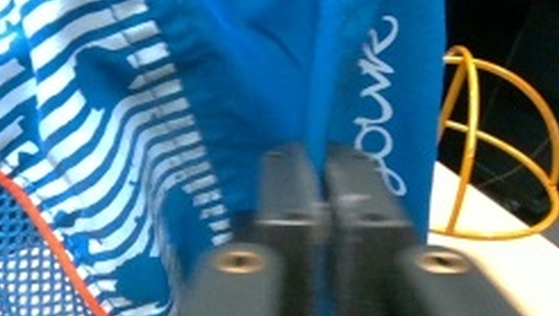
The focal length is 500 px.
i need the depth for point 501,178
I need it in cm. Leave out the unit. 172.3
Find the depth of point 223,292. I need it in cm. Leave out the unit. 6.4
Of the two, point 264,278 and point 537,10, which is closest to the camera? point 264,278
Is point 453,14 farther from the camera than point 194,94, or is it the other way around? point 453,14
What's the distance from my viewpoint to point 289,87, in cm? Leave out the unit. 10.7
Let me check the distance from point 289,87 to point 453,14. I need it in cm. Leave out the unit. 163.2
